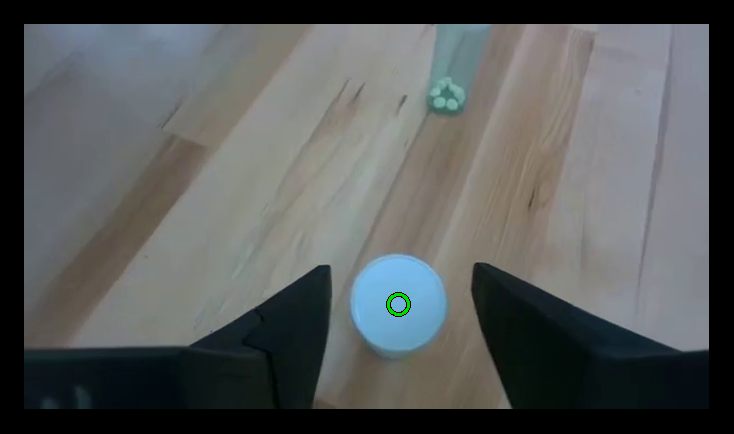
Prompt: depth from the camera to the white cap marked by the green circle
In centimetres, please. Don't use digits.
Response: Nine centimetres

